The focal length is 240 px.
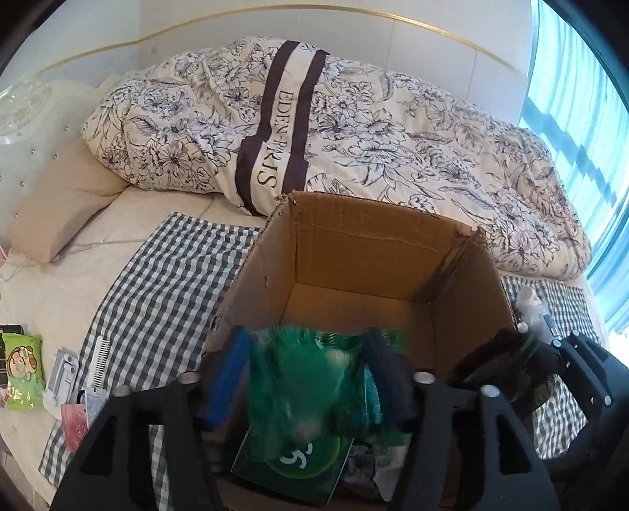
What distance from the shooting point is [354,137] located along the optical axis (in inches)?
19.53

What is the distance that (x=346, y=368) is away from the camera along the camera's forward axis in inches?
4.17

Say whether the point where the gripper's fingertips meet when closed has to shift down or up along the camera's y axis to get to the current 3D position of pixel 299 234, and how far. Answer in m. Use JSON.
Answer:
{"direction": "up", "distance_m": 0.076}

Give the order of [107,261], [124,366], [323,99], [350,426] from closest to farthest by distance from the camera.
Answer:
[350,426], [124,366], [107,261], [323,99]

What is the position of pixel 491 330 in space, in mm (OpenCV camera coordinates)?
(172, 56, 169)

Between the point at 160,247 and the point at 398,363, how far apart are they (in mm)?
409

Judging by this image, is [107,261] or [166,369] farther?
[107,261]

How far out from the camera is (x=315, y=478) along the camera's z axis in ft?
0.417

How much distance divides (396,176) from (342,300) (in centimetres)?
27.5

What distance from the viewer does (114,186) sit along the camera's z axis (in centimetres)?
48.3

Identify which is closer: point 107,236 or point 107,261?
point 107,261

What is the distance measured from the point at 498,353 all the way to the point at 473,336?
8.2 centimetres

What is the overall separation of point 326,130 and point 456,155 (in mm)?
329

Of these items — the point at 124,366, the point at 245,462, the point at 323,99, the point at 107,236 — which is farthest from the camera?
the point at 323,99

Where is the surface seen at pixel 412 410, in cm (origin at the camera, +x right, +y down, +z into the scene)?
(3.4, 4.4, 6.2)

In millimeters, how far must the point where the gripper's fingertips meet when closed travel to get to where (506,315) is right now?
176

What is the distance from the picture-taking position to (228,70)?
18.49 inches

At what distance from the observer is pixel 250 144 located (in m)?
0.376

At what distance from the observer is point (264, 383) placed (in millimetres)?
109

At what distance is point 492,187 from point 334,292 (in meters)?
0.470

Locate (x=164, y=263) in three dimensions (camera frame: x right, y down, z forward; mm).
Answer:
(-226, -9, 344)

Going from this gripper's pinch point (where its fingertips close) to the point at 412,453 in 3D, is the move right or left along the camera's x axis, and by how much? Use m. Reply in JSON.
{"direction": "right", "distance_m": 0.029}

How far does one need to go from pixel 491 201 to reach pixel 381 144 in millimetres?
283

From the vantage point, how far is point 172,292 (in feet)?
1.033

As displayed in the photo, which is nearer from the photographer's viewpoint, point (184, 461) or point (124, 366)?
point (184, 461)

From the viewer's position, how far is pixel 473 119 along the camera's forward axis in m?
0.460

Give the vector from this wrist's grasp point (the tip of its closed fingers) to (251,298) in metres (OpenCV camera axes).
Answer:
(-0.041, -0.012, 0.056)
